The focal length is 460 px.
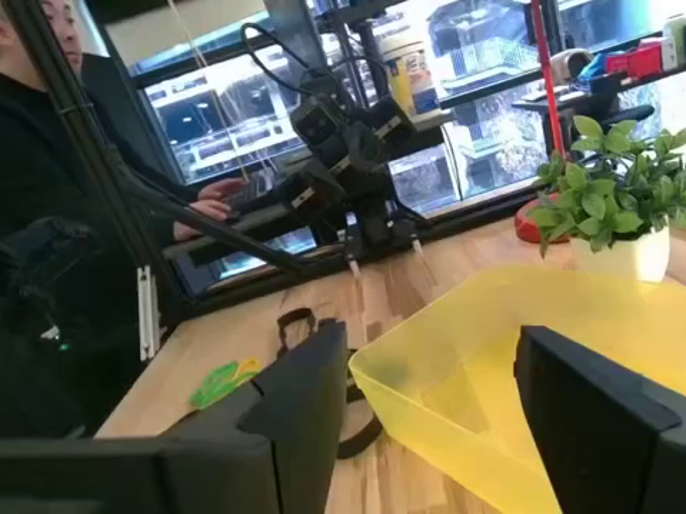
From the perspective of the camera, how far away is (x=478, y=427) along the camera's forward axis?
33.9 cm

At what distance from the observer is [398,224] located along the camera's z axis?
772 mm

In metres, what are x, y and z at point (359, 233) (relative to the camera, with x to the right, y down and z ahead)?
(0.030, -0.039, 0.785)

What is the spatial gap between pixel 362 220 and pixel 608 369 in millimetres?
685

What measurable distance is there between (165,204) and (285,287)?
230mm

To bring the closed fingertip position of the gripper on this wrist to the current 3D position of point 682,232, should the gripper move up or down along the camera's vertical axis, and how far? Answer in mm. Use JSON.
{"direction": "up", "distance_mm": 48}

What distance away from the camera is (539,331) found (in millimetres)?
95

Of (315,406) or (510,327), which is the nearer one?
(315,406)

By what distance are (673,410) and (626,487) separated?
13 millimetres

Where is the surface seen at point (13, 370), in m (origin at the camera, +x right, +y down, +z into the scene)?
(-0.525, 0.183, 0.802)

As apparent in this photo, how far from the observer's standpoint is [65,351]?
840mm

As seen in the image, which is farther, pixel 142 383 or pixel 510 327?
pixel 142 383

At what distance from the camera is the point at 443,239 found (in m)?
0.764

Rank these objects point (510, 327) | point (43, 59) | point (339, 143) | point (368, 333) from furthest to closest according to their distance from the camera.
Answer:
point (43, 59) → point (339, 143) → point (368, 333) → point (510, 327)

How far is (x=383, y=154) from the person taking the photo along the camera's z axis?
1.940 ft

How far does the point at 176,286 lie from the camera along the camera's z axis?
32.27 inches

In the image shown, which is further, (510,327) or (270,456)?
(510,327)

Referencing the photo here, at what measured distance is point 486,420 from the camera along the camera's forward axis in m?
0.342

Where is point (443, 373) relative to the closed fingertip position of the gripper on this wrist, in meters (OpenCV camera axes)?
(0.069, 0.086, 0.305)

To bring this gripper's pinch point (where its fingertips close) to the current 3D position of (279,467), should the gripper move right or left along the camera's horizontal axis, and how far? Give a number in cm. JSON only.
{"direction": "left", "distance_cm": 3.0}

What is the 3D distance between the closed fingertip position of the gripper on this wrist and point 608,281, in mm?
318

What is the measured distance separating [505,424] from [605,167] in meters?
0.228

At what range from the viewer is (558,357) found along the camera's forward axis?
8.0 centimetres

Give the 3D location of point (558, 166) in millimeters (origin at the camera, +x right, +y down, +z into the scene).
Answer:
(184, -78, 382)

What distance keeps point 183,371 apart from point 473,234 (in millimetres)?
463

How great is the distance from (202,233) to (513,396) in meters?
0.587

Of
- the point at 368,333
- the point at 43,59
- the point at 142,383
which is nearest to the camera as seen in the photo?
the point at 368,333
